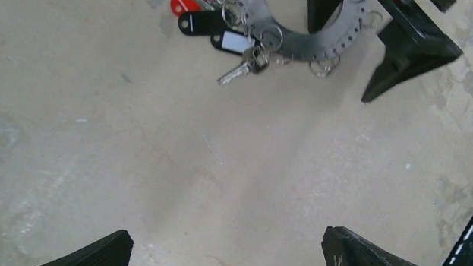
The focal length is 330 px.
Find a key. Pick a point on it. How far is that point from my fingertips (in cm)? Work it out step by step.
Where the fingertips would meet: pixel (231, 233), depth: about 14.8 cm
Key: pixel (254, 63), depth: about 31.0 cm
Ahead = object depth - fingertip depth = 31.0 - 14.8 = 16.2 cm
Right of the fingertips: about 1.3 cm
Down from the fingertips: about -13.5 cm
Straight-line distance = sqrt(ahead^2 + right^2 + down^2) = sqrt(16.2^2 + 1.3^2 + (-13.5)^2) = 21.1 cm
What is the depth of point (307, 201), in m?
0.320
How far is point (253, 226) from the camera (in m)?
0.310
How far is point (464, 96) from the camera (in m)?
0.353
